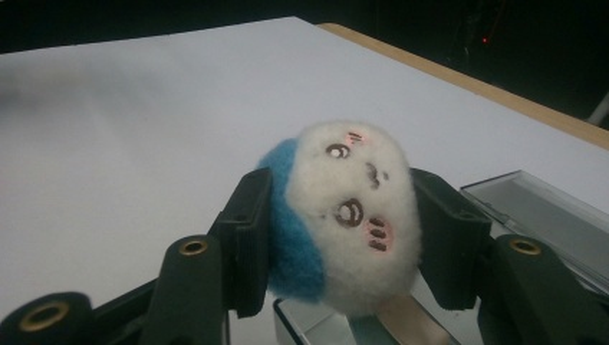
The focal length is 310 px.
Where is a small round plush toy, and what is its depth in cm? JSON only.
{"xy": [345, 232], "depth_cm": 7.1}
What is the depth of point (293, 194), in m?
0.08
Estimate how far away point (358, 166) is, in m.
0.08
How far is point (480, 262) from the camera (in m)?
0.07
